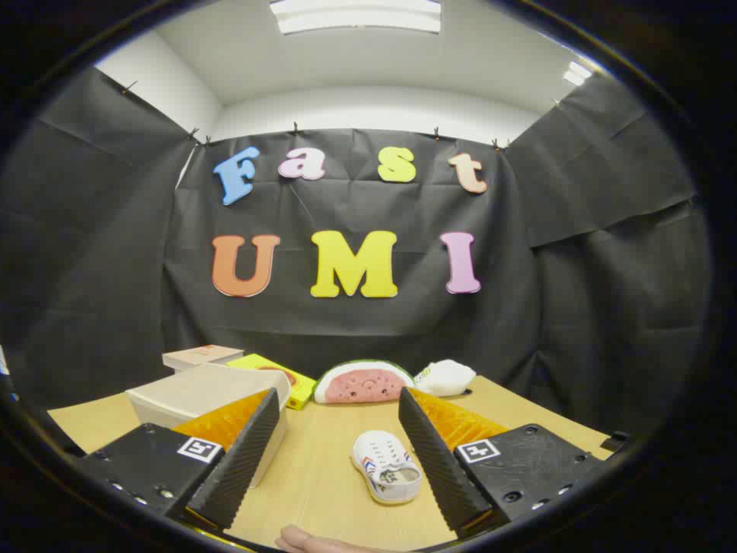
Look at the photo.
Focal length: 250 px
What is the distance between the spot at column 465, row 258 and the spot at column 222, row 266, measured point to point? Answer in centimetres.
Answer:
Approx. 111.9 centimetres.
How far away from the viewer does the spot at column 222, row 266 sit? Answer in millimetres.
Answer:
Approx. 994 millimetres.
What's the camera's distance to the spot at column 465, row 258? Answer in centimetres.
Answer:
Approx. 107.4 centimetres.
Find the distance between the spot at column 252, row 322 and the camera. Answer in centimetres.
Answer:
Approx. 95.9 centimetres.
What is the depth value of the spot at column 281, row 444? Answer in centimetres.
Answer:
Approx. 34.8 centimetres.
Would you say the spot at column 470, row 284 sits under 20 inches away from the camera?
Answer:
No.
